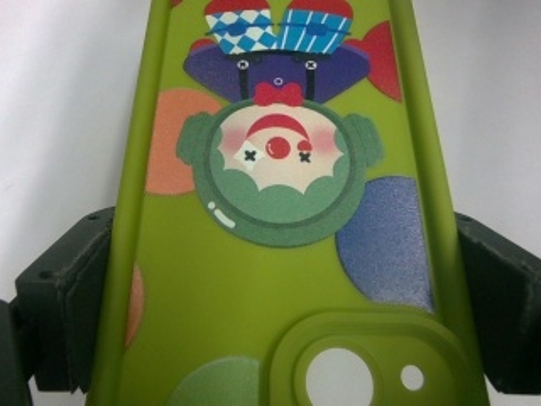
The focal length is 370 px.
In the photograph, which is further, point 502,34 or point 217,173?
point 502,34

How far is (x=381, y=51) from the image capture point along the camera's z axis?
9.1 centimetres

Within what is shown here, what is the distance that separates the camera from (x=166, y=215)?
74 millimetres

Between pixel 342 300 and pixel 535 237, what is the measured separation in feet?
0.47

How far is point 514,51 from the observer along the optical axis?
0.666 feet

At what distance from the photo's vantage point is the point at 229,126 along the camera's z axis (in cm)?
8.2

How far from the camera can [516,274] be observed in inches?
2.53

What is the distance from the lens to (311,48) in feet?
0.30

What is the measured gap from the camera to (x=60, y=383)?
0.201 feet

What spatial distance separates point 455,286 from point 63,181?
15.6 centimetres

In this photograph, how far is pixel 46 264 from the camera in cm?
6.0

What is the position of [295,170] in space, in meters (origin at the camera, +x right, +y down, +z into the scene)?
(0.005, -0.007, 0.079)

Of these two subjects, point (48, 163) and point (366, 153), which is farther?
point (48, 163)

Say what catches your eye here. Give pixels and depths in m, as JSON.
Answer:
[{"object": "case", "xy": [279, 210], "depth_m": 0.076}]

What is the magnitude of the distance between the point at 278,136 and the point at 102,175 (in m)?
0.11

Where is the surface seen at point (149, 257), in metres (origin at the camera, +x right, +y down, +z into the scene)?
(-0.024, 0.011, 0.071)

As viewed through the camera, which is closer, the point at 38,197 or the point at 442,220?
the point at 442,220

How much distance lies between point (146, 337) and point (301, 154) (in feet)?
0.16
